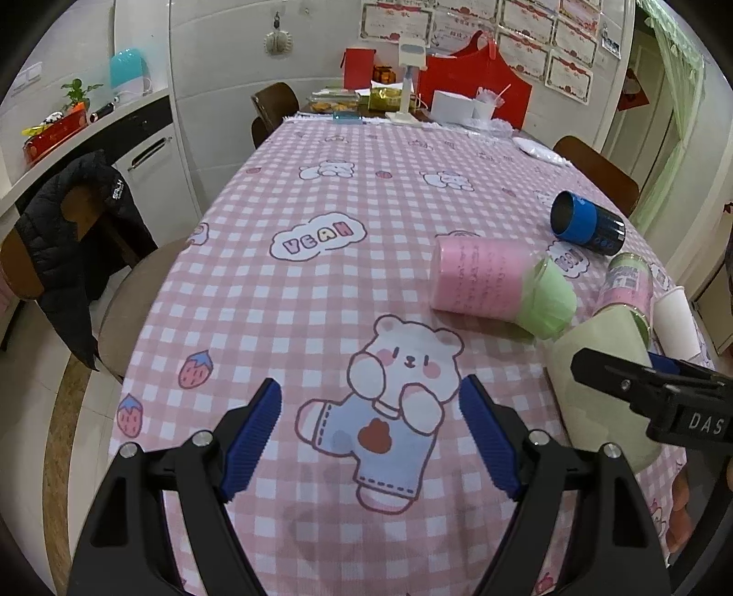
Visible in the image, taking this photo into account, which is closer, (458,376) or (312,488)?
(312,488)

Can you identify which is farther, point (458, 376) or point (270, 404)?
point (458, 376)

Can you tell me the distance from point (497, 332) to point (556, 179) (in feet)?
1.71

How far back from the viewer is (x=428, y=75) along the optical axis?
2.401ft

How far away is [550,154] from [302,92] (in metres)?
0.96

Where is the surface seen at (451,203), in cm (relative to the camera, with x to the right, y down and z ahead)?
(10.6, -13.3, 33.6)

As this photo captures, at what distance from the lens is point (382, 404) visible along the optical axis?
170 millimetres

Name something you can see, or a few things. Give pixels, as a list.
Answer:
- cup [599,424]
- black jacket [78,239]

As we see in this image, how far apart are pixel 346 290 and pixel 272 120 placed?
0.59 m

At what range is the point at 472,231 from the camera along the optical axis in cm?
29.9

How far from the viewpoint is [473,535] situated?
11.7cm

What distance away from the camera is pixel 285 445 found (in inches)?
5.80

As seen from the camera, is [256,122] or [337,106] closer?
[256,122]

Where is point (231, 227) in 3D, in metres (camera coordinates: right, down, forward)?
(-0.148, -0.086, 0.271)

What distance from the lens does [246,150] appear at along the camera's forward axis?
3.551 feet

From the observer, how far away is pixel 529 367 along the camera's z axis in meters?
0.19

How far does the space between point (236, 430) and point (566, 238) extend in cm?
40.9

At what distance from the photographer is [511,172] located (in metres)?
0.46
